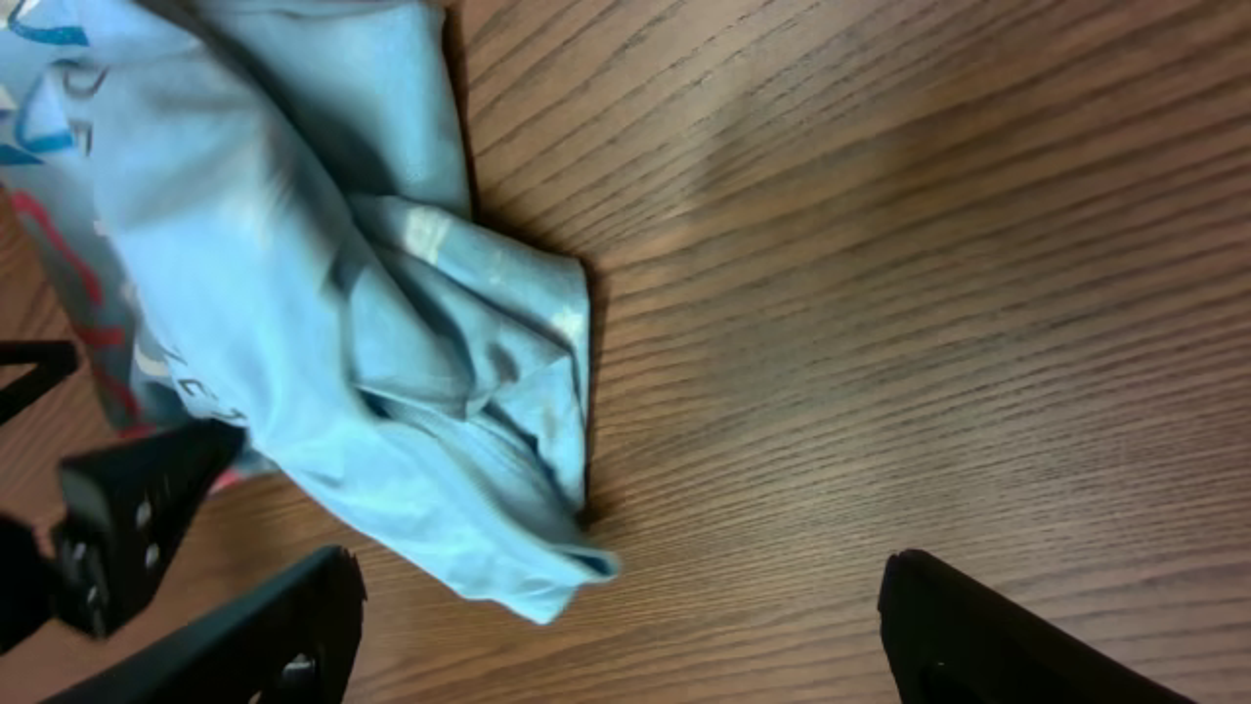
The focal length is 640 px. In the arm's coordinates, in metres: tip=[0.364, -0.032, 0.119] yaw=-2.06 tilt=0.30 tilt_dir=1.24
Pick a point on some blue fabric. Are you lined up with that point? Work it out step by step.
Blue fabric: pixel (345, 321)
Where the gripper would land: (737, 285)
Error right in the image: about -0.108 m
Error up in the image: about -0.004 m
Image right, in the arm's axes = (cos(yaw), sin(yaw)) = (cos(-2.06), sin(-2.06)) = (-0.470, -0.883)
Image up, in the arm's axes = (-sin(yaw), cos(yaw)) = (0.883, -0.470)
Move = error right * image right + error up * image up = -0.108 * (-0.470, -0.883) + (-0.004) * (0.883, -0.470) = (0.047, 0.097) m
Target = tip + move = (0.364, -0.032) + (0.047, 0.097) = (0.411, 0.065) m
Length of the move = sqrt(0.047^2 + 0.097^2) = 0.108 m
Lined up (within 0.02 m)? 0.108 >= 0.02, so no
